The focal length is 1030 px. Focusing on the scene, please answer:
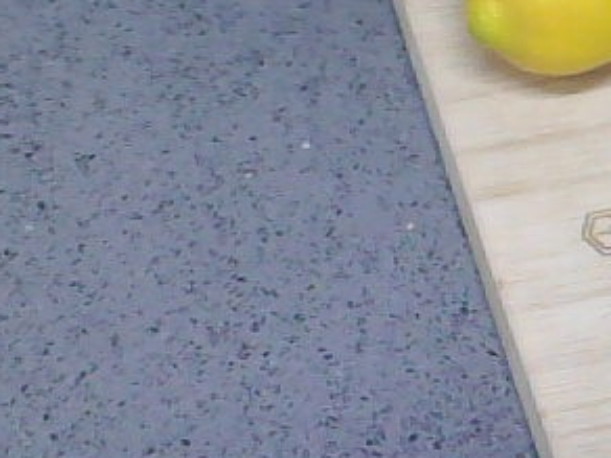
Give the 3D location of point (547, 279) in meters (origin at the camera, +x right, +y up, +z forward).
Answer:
(0.074, -0.015, 0.319)

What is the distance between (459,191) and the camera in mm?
343

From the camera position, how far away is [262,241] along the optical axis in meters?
0.35

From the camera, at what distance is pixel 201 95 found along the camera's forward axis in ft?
1.24

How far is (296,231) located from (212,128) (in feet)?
0.17

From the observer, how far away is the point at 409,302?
336 millimetres

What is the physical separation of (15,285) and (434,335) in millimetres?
139

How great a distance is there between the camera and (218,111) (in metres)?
0.38

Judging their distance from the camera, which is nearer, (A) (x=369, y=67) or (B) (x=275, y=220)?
(B) (x=275, y=220)

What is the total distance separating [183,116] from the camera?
374 millimetres

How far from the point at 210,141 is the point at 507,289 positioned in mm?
120

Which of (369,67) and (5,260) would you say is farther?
(369,67)

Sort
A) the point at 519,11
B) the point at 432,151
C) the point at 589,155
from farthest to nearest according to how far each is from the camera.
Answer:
the point at 432,151, the point at 589,155, the point at 519,11

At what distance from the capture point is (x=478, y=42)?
1.192 feet

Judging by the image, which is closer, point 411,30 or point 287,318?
point 287,318

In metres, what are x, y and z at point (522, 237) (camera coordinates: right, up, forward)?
(0.068, -0.003, 0.326)

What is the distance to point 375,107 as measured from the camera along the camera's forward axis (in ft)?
1.23

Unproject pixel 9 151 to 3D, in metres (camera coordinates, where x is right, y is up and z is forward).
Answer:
(-0.106, 0.028, 0.368)

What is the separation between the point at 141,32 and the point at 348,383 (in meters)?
0.16

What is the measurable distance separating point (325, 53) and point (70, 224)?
0.11m

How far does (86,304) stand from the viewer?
0.34 metres

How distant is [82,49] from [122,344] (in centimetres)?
12.4

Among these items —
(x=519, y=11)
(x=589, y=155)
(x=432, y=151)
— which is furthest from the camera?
(x=432, y=151)
